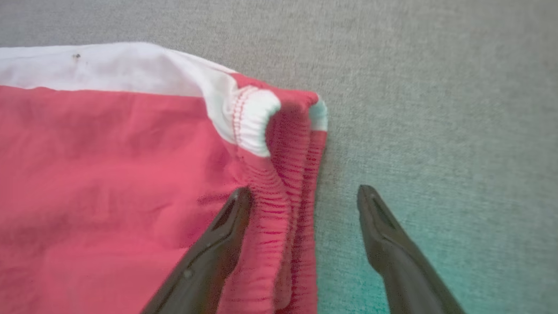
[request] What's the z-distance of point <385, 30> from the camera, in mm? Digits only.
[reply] 149
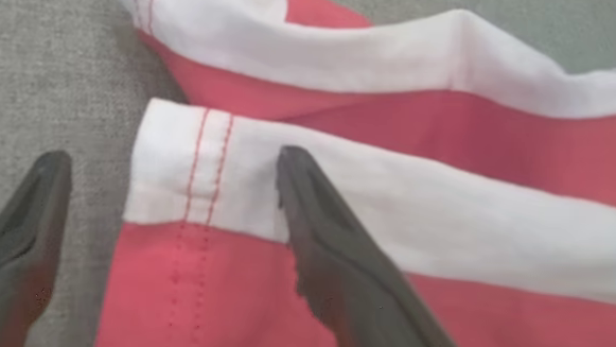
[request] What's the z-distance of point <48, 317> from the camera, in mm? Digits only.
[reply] 99
